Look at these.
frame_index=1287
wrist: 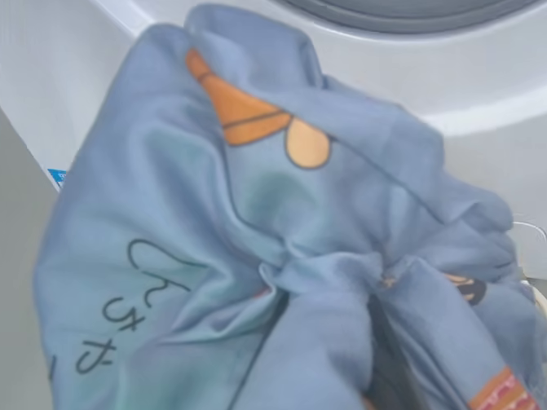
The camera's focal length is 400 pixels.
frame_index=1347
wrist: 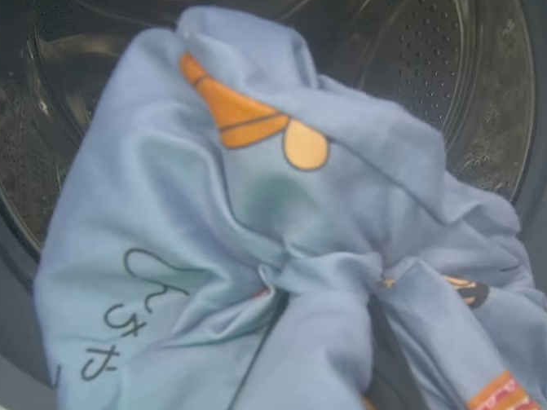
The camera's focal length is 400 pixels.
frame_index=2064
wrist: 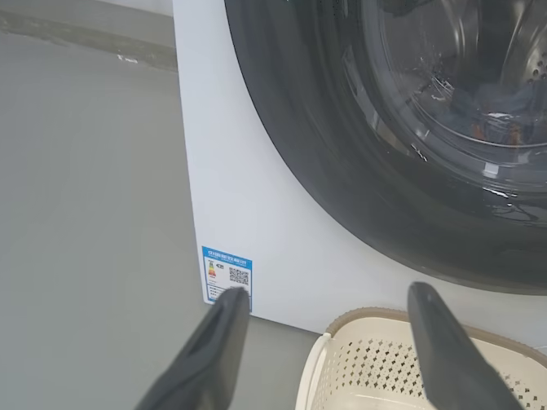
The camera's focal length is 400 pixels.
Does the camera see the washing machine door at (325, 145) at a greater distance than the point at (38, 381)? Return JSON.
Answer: {"answer": false}
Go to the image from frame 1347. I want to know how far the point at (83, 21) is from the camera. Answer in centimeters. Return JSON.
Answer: {"answer_cm": 37.9}
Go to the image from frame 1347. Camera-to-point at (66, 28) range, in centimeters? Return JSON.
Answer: {"answer_cm": 37.8}
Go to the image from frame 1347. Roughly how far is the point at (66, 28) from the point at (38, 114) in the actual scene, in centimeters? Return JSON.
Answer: {"answer_cm": 7.9}
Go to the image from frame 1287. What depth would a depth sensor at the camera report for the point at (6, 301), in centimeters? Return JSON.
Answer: {"answer_cm": 47.3}
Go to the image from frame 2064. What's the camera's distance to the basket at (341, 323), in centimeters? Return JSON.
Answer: {"answer_cm": 42.1}
